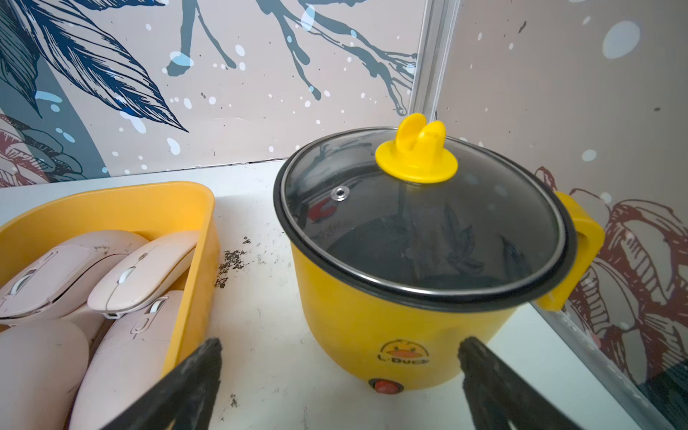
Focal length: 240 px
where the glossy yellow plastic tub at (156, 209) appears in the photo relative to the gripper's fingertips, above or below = above
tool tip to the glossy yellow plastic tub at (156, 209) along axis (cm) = 16.3
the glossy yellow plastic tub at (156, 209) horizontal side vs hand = left
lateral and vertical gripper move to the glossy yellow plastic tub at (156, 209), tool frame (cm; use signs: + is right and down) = (-19.6, 2.3)
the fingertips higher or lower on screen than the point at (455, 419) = higher
